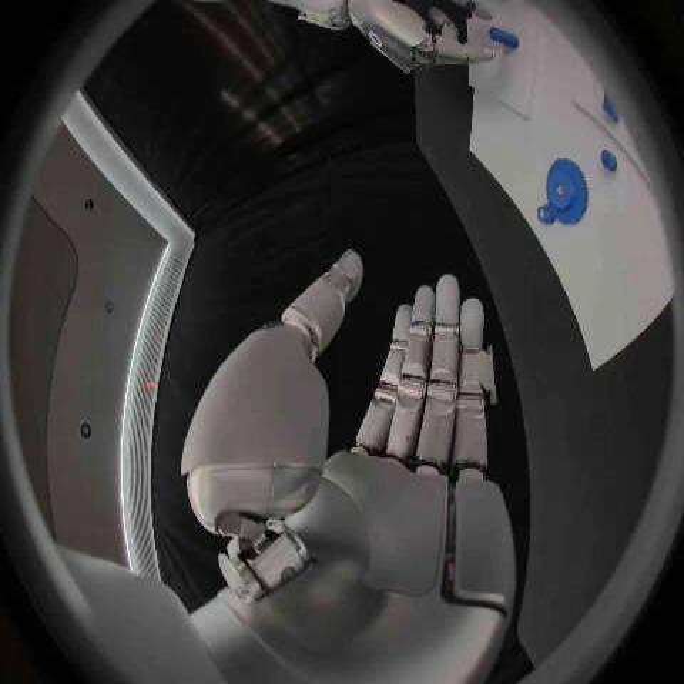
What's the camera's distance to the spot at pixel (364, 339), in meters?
0.350

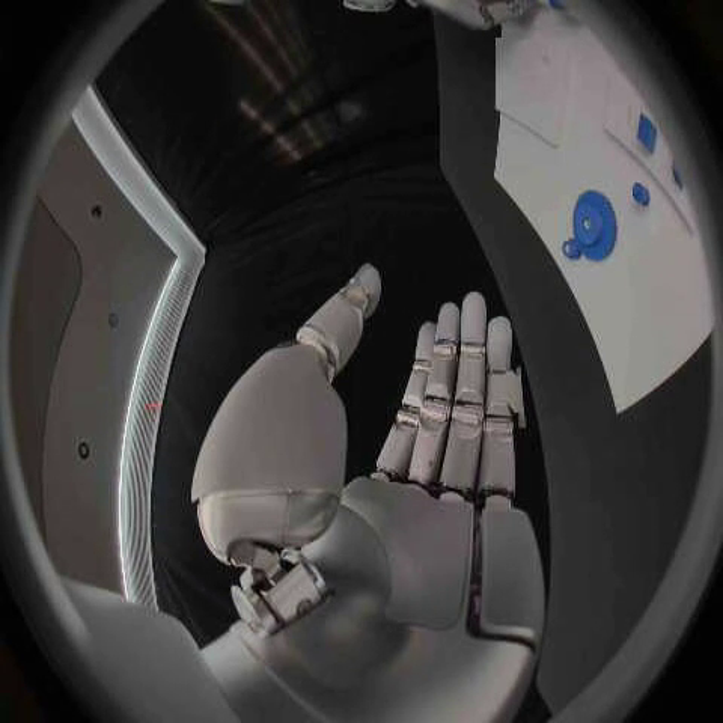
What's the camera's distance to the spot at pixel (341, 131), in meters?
0.462

